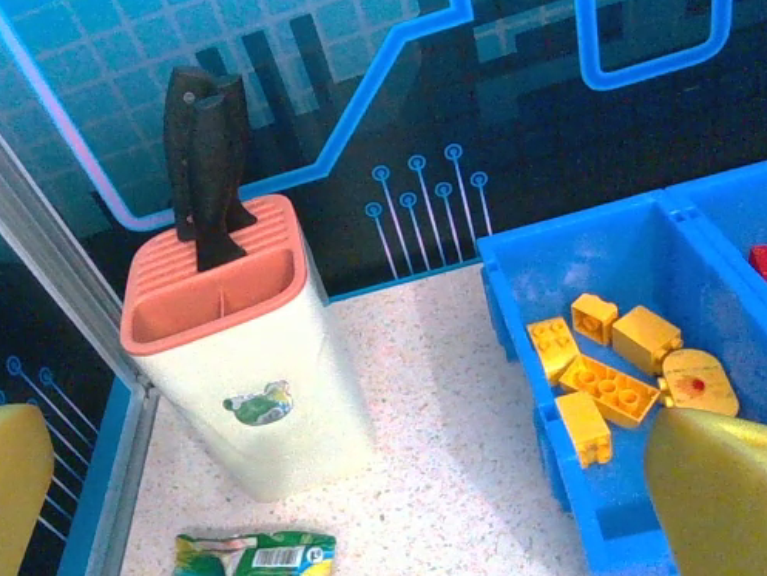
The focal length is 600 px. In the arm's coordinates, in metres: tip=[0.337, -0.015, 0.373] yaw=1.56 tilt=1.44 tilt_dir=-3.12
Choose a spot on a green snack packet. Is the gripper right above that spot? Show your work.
Green snack packet: pixel (250, 564)
Where the gripper would land: below the picture
Offset right in the picture ~ -0.166 m
Offset up in the picture ~ 0.152 m
Picture right, in the arm's axes = (cos(yaw), sin(yaw)) = (cos(1.56), sin(1.56)) = (0.011, 1.000)
Picture up, in the arm's axes = (-sin(yaw), cos(yaw)) = (-1.000, 0.011)
Move = offset right * picture right + offset up * picture up = -0.166 * (0.011, 1.000) + 0.152 * (-1.000, 0.011) = (-0.154, -0.164) m
New position = tip + move = (0.337, -0.015) + (-0.154, -0.164) = (0.183, -0.179) m
Length of the move = sqrt((-0.154)**2 + (-0.164)**2) = 0.225 m
Lined up (within 0.02 m)? 0.225 >= 0.02, so no
